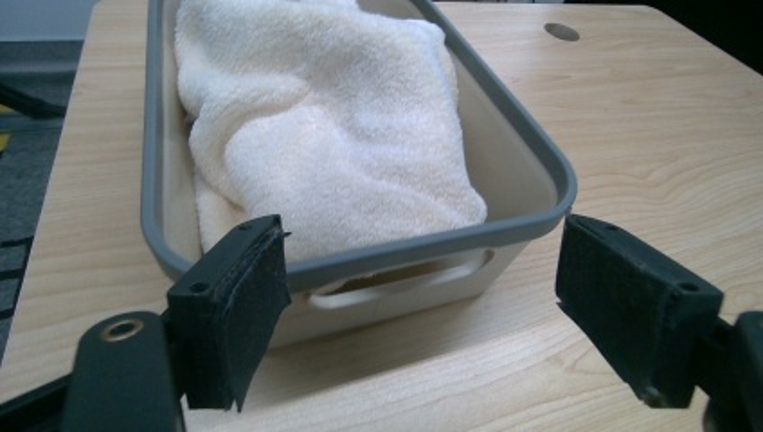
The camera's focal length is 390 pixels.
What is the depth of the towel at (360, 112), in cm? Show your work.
True size ~ 14.1 cm
Opposite edges: (189, 138), (456, 98)
Size in the image = sqrt((456 - 189)**2 + (138 - 98)**2) = 270 px
Depth = focal length * true size / size in the image = 390 * 14.1 / 270 = 20.4 cm
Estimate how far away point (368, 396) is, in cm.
20.1
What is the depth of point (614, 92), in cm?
44.2
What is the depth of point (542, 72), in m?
0.445
